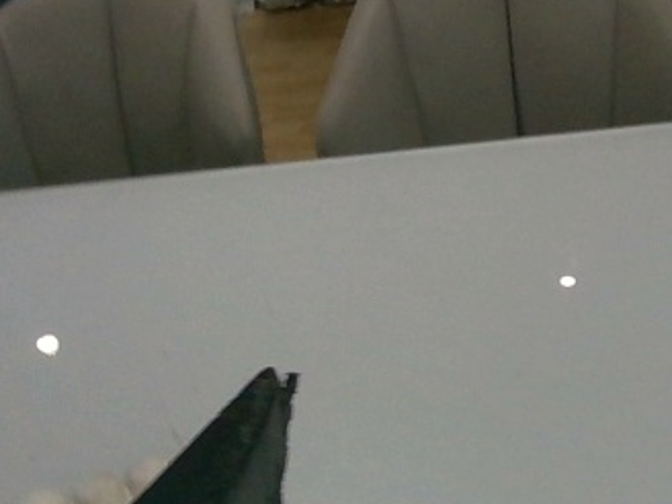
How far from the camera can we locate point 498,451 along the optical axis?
20.38 inches

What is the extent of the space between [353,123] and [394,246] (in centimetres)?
22.3

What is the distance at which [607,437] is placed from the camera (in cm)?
50.7

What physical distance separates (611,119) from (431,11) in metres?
0.241

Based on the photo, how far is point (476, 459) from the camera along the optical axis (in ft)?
1.697

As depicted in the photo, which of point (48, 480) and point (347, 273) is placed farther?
point (347, 273)

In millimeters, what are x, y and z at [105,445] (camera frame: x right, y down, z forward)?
(-159, 134, 603)

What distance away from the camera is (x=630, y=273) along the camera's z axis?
63.4 cm

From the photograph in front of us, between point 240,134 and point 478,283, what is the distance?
40.9cm

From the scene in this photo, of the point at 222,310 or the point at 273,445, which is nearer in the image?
the point at 273,445

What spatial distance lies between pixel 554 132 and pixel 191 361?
0.487m

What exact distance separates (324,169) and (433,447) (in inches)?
16.64

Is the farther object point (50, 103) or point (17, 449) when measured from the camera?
point (50, 103)

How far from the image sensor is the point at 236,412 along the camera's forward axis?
9.2 centimetres

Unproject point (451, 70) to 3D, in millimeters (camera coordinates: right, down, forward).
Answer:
(133, -208, 917)

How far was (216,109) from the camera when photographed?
0.973 meters

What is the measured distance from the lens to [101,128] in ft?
3.556

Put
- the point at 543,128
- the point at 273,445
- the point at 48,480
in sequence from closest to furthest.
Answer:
the point at 273,445
the point at 48,480
the point at 543,128

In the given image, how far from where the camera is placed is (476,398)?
561mm

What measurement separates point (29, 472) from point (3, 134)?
0.628m

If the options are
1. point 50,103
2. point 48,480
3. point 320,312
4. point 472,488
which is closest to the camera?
point 472,488

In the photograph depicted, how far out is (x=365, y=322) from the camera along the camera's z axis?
656 millimetres

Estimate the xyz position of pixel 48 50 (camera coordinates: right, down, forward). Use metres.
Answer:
(-0.365, -0.260, 1.077)
